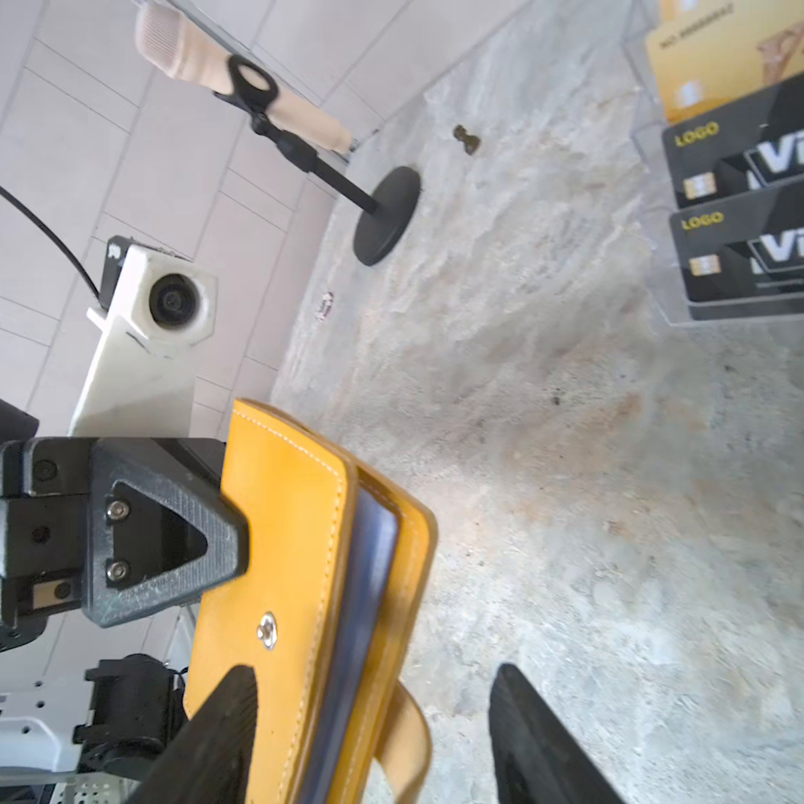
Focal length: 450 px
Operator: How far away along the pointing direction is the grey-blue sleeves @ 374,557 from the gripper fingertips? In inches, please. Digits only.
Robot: 0.9
